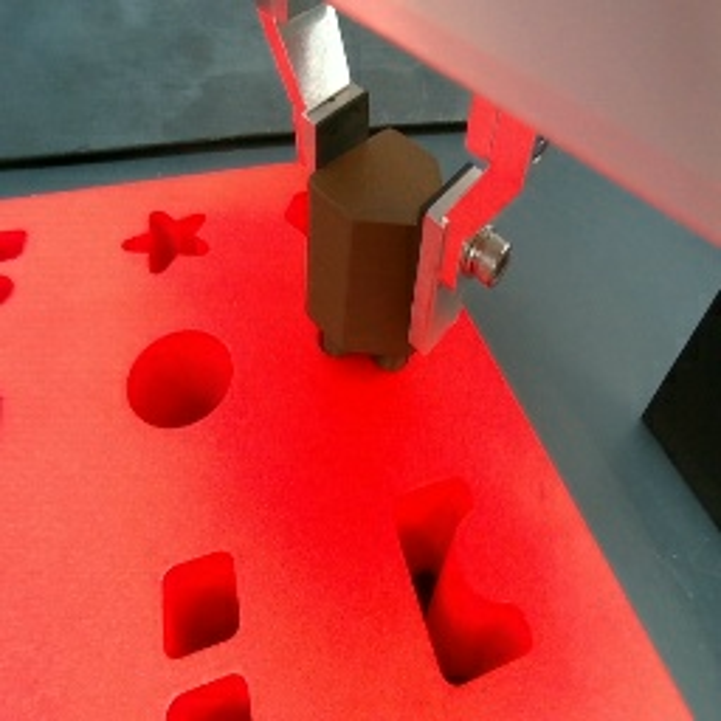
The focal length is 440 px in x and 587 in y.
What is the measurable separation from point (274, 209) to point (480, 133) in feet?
0.435

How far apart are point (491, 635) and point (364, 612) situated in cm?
3.7

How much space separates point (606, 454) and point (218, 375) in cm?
17.7

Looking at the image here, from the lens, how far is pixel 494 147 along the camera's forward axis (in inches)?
3.69

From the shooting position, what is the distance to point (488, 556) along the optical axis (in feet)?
0.399

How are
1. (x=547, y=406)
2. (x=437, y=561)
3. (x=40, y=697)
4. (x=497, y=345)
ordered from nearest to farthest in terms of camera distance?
(x=40, y=697) → (x=437, y=561) → (x=547, y=406) → (x=497, y=345)

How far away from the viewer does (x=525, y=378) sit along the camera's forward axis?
230 millimetres

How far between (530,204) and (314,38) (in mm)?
251

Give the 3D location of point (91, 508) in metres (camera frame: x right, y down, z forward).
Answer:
(-0.073, 0.031, 0.123)

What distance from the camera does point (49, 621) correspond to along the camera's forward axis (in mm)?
106

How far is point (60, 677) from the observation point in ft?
0.329

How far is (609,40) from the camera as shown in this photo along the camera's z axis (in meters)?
0.055

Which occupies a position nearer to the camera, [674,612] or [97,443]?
[97,443]

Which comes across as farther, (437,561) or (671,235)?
(671,235)

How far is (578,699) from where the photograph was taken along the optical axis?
10.3cm

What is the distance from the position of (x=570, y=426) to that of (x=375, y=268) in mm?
141

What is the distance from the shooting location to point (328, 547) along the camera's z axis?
12.1 cm

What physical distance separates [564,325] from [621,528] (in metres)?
0.098

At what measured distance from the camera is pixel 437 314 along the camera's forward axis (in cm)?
12.1

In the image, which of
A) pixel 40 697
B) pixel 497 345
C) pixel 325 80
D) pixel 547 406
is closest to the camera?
pixel 40 697

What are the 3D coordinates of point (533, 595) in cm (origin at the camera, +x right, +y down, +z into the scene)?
(4.8, 4.6, 11.6)

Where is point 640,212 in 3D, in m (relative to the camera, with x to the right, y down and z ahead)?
(0.217, -0.085, 0.329)

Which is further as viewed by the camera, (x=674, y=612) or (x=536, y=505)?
(x=674, y=612)
